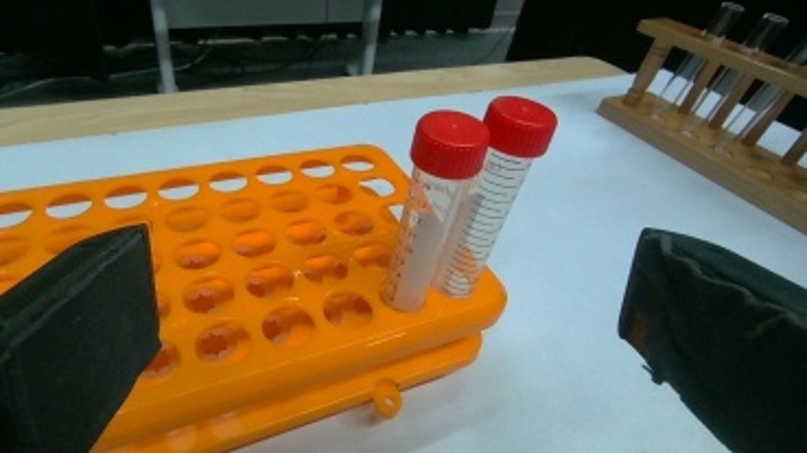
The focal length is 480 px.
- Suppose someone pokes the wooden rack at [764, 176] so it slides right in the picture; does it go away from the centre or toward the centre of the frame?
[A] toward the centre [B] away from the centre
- B
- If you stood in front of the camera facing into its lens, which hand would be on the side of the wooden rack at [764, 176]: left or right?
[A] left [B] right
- A
